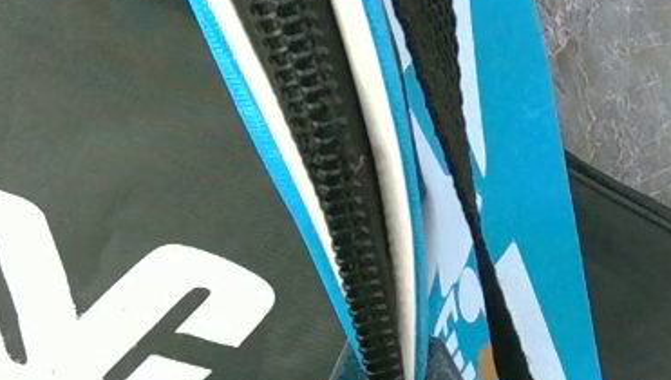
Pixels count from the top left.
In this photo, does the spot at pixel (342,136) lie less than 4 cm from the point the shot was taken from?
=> no
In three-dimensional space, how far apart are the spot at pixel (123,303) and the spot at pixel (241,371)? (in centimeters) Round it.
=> about 4 cm
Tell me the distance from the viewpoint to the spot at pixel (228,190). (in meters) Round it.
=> about 0.25 m
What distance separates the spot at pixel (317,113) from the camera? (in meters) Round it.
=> about 0.08 m
